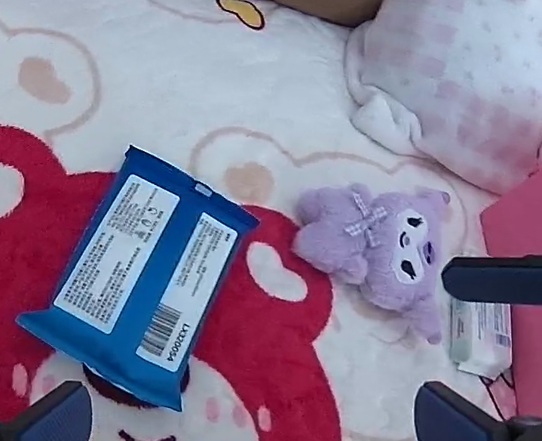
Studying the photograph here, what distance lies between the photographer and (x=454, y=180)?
423 millimetres

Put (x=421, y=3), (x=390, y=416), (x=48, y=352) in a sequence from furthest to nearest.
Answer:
(x=421, y=3) > (x=390, y=416) > (x=48, y=352)

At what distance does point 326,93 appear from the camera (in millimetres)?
399

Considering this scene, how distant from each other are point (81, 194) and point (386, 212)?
0.175m

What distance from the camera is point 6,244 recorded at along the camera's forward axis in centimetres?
24.6

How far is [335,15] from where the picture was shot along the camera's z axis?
43.1 centimetres

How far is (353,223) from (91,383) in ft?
0.551

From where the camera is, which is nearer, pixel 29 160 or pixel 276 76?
pixel 29 160

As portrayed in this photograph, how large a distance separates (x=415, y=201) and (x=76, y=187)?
0.204 metres

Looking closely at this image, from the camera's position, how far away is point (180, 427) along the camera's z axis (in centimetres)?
24.6

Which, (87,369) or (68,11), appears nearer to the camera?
(87,369)

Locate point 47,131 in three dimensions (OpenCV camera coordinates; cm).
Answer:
(-11.9, -4.9, 28.2)

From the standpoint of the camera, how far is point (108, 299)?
9.41 inches

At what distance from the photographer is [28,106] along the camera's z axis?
0.928ft

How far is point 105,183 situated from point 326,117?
16.9 cm

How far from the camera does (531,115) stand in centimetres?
40.0

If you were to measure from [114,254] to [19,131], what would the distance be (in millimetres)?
91

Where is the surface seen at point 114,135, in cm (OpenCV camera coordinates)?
(-8.6, -4.8, 30.1)

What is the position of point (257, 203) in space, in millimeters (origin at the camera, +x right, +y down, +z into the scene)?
(-8, -10, 327)

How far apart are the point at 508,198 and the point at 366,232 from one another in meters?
0.145

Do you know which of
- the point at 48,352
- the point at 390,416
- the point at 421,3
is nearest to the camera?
the point at 48,352

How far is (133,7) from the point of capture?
0.351 meters

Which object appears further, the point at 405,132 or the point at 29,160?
the point at 405,132
